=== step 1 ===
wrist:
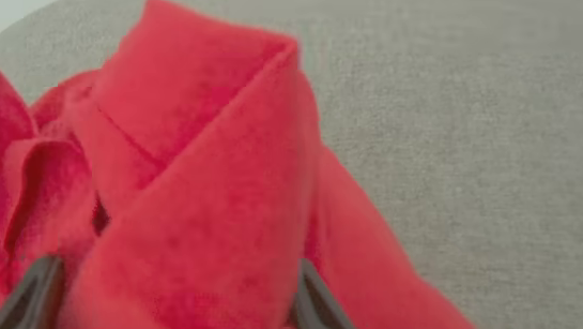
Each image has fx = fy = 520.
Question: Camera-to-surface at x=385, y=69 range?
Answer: 0.265 metres

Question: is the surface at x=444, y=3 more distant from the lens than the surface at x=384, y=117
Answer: yes

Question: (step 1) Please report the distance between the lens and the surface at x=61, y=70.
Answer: 0.309 metres

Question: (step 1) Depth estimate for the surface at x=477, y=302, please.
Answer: 0.172 metres

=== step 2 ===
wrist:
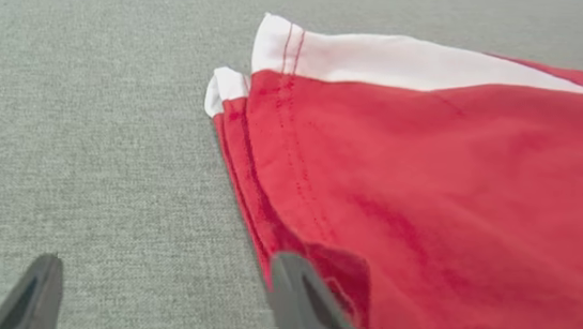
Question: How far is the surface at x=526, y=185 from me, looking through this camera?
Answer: 0.204 metres

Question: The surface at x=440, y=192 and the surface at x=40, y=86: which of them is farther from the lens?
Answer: the surface at x=40, y=86

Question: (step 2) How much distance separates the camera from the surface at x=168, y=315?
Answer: 0.146 metres

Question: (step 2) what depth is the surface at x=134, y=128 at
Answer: 0.209 metres

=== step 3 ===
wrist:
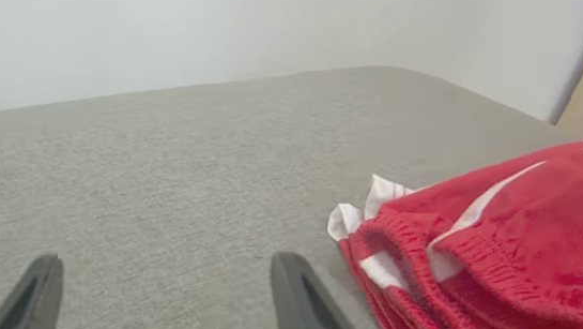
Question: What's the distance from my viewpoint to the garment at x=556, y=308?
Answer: 0.218 metres

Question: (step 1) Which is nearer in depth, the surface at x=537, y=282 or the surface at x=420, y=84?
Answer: the surface at x=537, y=282

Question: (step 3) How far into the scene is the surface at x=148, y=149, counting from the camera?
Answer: 0.332 metres

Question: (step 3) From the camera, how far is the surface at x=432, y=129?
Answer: 0.465 metres

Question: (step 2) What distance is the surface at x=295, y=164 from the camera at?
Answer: 0.195 metres

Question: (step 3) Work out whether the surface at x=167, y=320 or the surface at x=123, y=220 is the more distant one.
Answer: the surface at x=123, y=220

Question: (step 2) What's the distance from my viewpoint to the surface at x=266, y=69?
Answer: 0.223 metres

